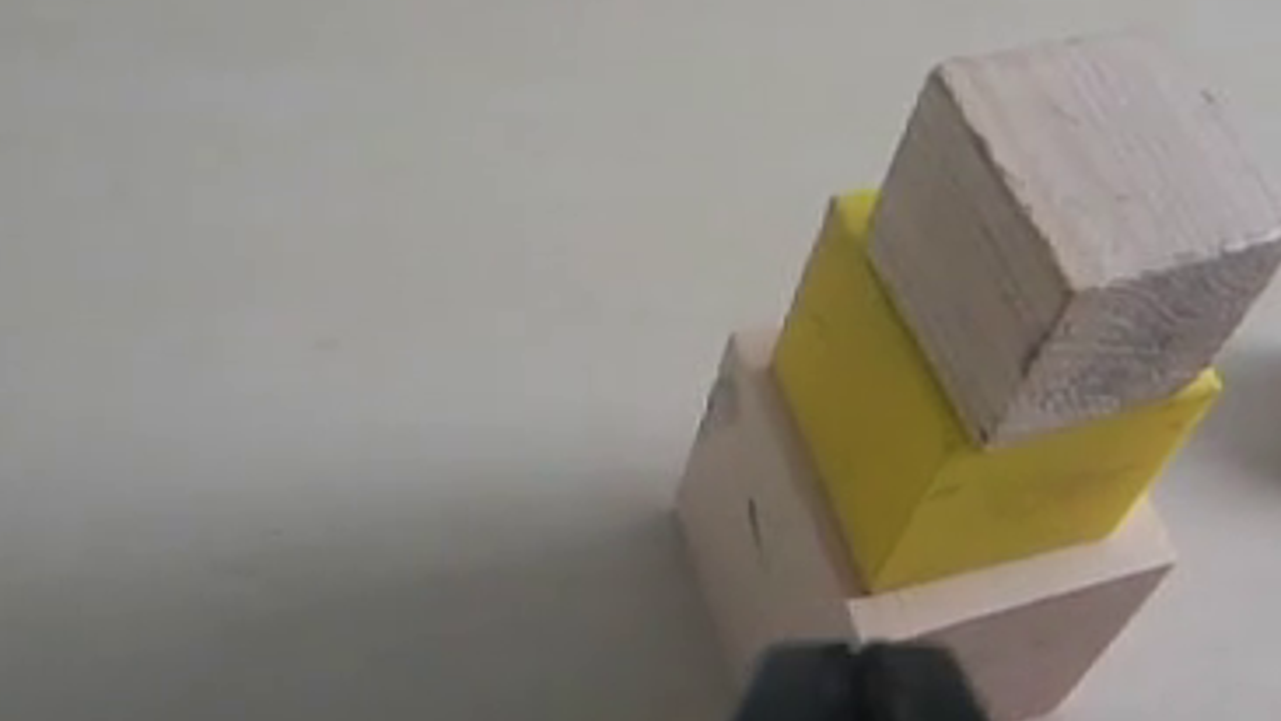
Input: Looking at the picture, what's the actual width of the top cube? (Unit: m) Round it.
Output: 0.07 meters.
Input: Tell me how far into the scene the top cube sits, measured from the camera. (Unit: m) Round it.
Output: 0.28 meters.
